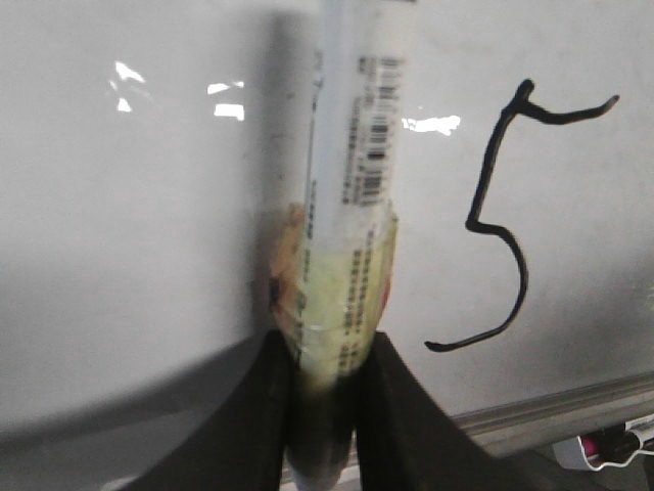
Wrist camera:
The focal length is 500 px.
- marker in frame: yes
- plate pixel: no plate in this image
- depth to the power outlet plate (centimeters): can't see any power outlet plate
